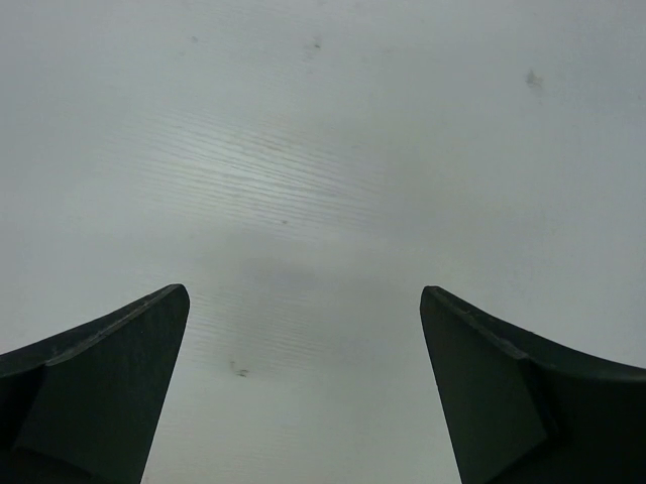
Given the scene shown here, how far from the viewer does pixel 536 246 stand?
1.158ft

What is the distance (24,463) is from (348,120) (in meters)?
0.300

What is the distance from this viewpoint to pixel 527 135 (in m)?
0.344

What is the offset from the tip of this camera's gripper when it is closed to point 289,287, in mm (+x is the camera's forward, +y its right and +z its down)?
(176, -19, 15)

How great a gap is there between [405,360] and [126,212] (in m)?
0.260

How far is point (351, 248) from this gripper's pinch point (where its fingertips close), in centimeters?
18.4

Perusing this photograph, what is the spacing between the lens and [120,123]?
29.8cm

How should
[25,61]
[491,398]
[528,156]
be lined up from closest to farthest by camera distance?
[491,398] → [25,61] → [528,156]

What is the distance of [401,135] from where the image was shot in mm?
328

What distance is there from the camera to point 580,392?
6.0 cm

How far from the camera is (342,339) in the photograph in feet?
1.099

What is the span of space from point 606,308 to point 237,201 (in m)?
0.353

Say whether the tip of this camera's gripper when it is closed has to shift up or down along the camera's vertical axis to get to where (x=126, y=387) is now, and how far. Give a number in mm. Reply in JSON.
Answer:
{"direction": "down", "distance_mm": 20}

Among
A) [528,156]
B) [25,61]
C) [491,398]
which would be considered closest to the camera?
[491,398]

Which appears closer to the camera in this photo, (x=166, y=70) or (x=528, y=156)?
(x=166, y=70)

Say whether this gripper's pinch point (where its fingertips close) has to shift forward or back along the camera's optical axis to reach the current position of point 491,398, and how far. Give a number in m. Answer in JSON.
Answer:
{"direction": "back", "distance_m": 0.058}

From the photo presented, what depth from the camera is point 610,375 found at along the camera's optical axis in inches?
2.50

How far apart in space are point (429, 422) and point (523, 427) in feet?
1.007

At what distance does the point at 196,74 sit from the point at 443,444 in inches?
14.94

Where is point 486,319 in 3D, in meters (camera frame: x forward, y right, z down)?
(0.106, 0.045, 0.019)

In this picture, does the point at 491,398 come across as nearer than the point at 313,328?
Yes

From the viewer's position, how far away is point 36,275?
0.979 ft

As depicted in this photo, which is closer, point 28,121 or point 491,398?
point 491,398

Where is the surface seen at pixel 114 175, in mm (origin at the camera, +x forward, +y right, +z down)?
(300, -157, -56)

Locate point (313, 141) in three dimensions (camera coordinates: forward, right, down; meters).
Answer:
(0.319, -0.004, -0.086)

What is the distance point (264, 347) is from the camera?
0.326 m

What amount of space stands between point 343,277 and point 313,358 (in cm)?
7.3
